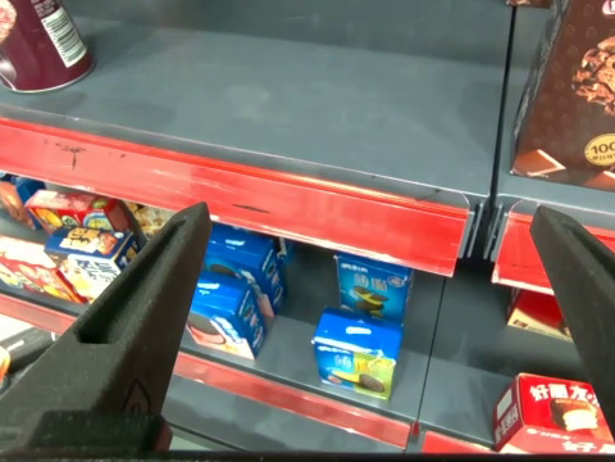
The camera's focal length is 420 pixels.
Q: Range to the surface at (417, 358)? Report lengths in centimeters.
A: 58.4 cm
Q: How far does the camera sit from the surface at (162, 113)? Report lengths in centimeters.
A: 29.9 cm
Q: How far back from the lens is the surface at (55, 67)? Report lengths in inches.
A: 12.8 in
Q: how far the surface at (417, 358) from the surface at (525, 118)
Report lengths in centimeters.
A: 45.7 cm
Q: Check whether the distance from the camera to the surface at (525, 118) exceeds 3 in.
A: yes
